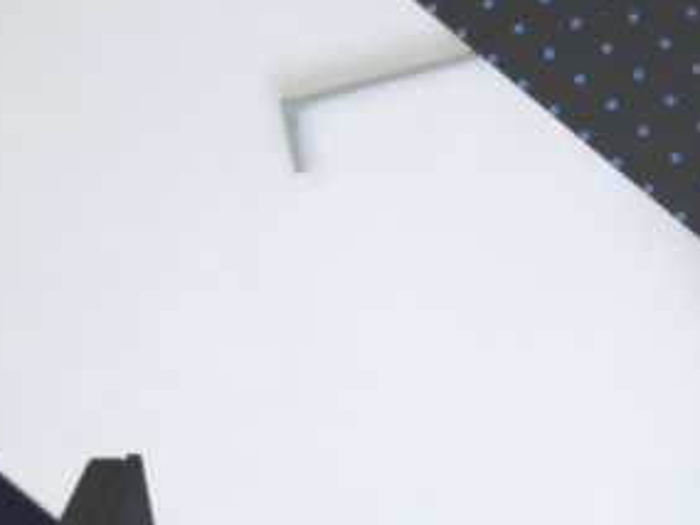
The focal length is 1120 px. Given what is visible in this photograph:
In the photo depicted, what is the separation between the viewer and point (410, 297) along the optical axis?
332 mm

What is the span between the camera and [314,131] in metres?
0.342

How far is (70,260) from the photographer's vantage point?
0.356m

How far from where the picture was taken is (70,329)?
0.355 m

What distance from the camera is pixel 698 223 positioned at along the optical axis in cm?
31.3

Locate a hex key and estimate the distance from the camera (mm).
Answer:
[358,89], 334 mm
